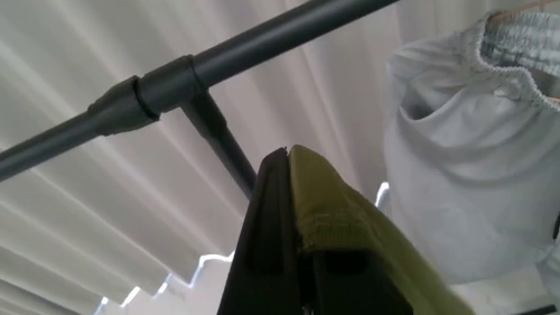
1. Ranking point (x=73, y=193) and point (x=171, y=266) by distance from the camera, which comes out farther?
Point (x=171, y=266)
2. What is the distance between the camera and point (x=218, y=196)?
Roughly 48.0in
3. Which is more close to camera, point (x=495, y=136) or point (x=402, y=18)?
Point (x=495, y=136)
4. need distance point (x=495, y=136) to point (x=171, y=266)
Roughly 50.6in
